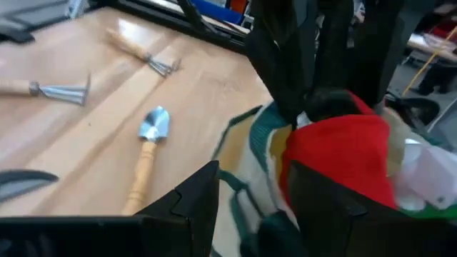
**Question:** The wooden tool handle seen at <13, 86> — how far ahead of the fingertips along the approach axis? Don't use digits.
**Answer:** seventeen centimetres

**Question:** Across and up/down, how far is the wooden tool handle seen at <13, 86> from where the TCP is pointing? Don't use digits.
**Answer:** left by twenty-six centimetres, up by one centimetre

